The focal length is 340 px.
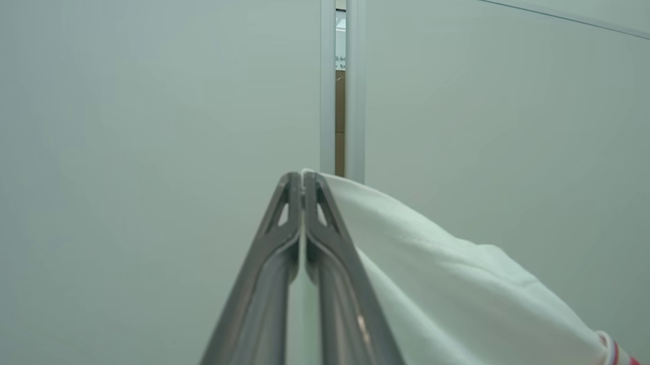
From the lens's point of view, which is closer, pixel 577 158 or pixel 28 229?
pixel 28 229

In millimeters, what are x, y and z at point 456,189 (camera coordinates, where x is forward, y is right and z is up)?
(704, 262, -13)

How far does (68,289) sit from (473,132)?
79.8 cm

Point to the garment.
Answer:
(468, 312)

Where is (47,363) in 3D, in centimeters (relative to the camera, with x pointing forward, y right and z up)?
(48.9, -44.1, -29.2)

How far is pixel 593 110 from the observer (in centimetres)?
81.9

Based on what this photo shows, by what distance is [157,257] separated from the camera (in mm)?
538

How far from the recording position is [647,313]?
2.829ft

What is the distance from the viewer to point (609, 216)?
0.830 m

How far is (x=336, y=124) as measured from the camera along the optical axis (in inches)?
24.59

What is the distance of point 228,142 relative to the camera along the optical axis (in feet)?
1.853

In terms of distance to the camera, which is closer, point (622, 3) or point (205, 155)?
point (205, 155)

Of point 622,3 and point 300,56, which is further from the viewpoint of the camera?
point 622,3

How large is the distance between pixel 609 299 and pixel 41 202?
46.48 inches

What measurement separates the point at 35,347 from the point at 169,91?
46.6 centimetres

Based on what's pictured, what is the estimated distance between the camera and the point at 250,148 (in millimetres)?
576

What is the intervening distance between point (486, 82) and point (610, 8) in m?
0.389

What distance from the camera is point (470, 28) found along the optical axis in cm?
71.5
